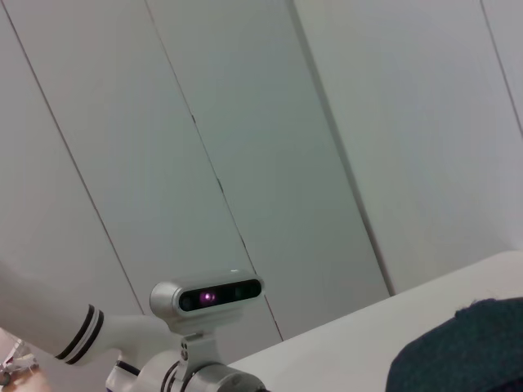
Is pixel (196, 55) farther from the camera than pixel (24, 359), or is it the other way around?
pixel (24, 359)
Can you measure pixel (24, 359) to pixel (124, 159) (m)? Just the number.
2.70
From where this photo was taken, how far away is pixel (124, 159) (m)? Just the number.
1.39
